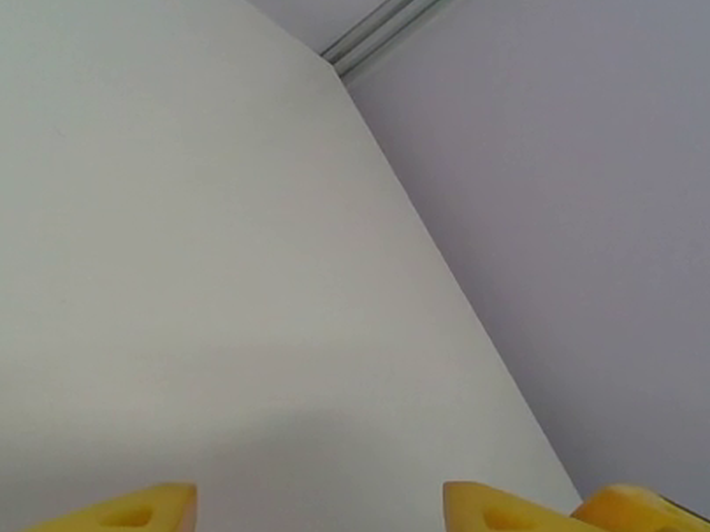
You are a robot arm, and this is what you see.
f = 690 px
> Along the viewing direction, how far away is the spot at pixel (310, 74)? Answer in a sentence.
I'd estimate 62.8 centimeters.
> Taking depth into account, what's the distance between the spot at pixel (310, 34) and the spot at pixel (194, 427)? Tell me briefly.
Close to 63.9 centimeters.
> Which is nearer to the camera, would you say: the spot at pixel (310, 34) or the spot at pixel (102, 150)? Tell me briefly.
the spot at pixel (102, 150)
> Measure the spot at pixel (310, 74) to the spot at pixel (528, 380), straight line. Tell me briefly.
Roughly 37.2 centimeters.
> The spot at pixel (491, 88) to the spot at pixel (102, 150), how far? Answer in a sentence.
I'd say 56.9 centimeters.
